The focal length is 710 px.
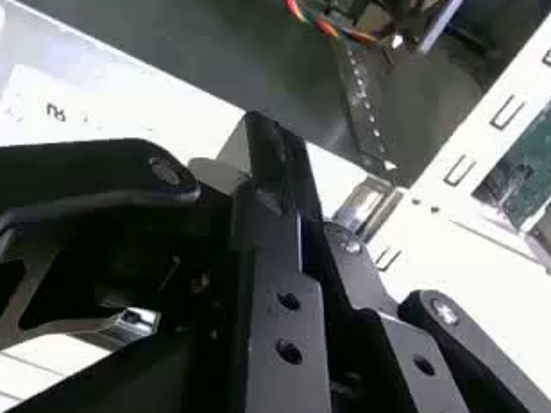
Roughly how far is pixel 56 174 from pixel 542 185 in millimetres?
281

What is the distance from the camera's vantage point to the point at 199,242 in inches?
4.32

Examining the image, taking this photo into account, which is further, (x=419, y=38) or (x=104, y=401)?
(x=419, y=38)

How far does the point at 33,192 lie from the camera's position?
89mm

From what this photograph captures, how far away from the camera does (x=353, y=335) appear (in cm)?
10.4

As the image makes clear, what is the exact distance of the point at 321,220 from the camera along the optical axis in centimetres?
12.8

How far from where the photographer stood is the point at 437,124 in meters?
0.225

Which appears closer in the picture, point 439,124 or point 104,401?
point 104,401

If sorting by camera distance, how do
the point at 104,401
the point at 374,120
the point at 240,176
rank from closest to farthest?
1. the point at 104,401
2. the point at 240,176
3. the point at 374,120

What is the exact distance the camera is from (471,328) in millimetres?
116

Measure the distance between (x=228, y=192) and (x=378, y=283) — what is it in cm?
3.0

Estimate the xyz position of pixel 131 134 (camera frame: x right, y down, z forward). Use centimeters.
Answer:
(-4.6, -2.3, 22.1)

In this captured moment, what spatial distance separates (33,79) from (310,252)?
0.127 metres

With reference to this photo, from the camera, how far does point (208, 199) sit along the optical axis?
116 mm

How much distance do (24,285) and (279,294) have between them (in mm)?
34

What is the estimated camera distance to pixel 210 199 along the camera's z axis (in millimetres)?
117

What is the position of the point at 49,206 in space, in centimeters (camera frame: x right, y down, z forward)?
(-2.9, 0.0, 8.9)

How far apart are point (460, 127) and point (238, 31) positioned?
0.105 m

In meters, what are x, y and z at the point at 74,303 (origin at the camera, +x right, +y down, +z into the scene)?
(-0.030, 0.015, 0.106)

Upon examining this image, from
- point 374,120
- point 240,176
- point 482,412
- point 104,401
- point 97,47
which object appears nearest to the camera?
point 104,401

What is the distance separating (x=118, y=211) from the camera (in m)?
0.098

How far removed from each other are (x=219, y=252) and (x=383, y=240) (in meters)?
0.128

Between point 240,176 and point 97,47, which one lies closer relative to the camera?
point 240,176
